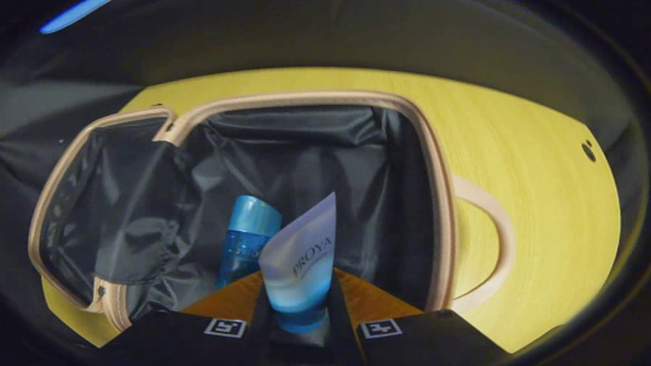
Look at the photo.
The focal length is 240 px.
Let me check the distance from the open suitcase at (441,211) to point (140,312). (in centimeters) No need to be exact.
The Euclidean distance from the open suitcase at (441,211) to point (140,312) measures 28 centimeters.

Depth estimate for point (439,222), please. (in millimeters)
Point (439,222) is at a depth of 126 millimeters.

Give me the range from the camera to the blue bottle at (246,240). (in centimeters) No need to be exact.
Relative to the camera, the blue bottle at (246,240) sits at a depth of 16 centimeters.

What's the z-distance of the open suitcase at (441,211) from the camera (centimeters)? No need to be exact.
Looking through the camera, the open suitcase at (441,211) is about 13 centimeters away.

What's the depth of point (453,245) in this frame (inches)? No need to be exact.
Point (453,245) has a depth from the camera of 5 inches.

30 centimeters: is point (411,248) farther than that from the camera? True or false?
false

